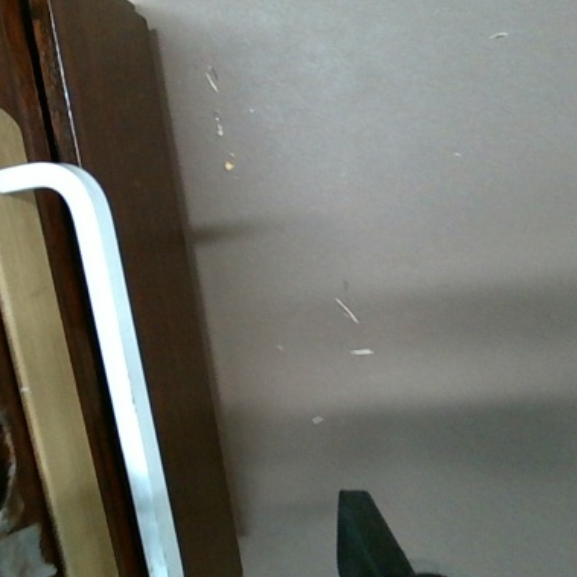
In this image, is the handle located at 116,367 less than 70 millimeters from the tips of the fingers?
yes
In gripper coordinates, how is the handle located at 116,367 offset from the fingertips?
left 16 millimeters, then up 34 millimeters, then forward 20 millimeters
